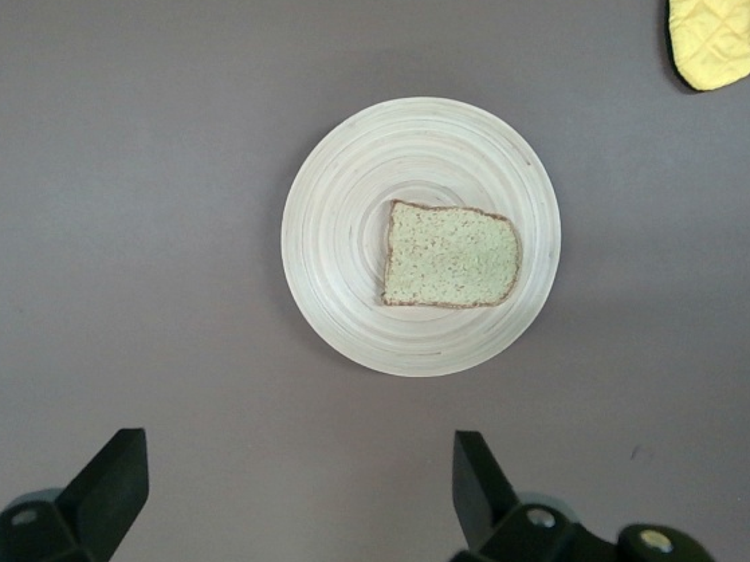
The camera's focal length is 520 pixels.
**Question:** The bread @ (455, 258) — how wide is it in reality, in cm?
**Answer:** approximately 14.3 cm

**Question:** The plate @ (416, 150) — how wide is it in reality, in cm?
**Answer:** approximately 30.0 cm

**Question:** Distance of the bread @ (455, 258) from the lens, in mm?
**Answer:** approximately 569 mm

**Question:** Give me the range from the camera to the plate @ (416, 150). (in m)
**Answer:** approximately 0.570 m

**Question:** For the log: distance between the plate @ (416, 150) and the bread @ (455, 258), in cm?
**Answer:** approximately 12.5 cm

